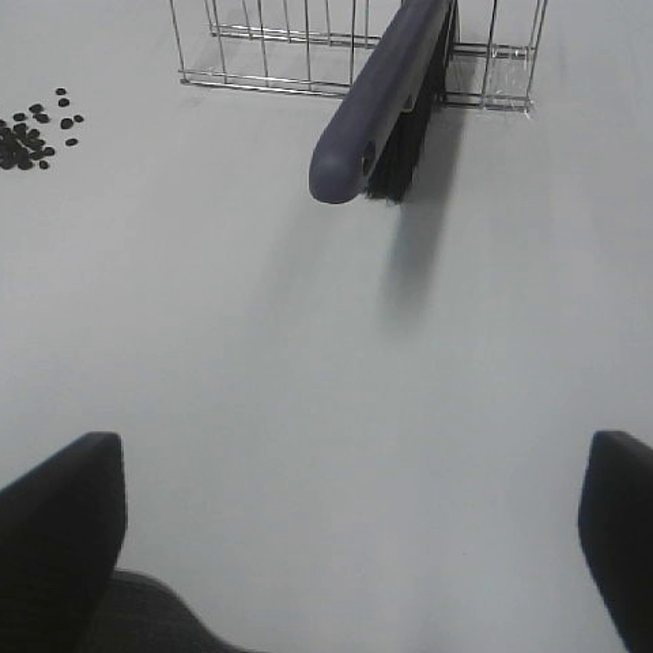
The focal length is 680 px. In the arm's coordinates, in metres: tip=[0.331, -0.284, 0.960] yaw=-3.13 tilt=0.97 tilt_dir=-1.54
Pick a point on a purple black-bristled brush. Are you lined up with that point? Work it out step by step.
Purple black-bristled brush: pixel (388, 95)
Spot straight below the gripper: below the picture
Error right in the picture ≈ 0.020 m
Error up in the picture ≈ 0.258 m
Picture right, in the arm's axes = (cos(yaw), sin(yaw)) = (cos(-3.13), sin(-3.13)) = (-1.000, -0.012)
Picture up, in the arm's axes = (-sin(yaw), cos(yaw)) = (0.012, -1.000)
Move = error right · picture right + error up · picture up = 0.020 · (-1.000, -0.012) + 0.258 · (0.012, -1.000) = (-0.017, -0.258) m
Goal = tip + move = (0.331, -0.284) + (-0.017, -0.258) = (0.314, -0.542) m
Length of the move = √((-0.017)² + (-0.258)²) = 0.259 m
Lined up (within 0.02 m)? 0.259 ≥ 0.02, so no
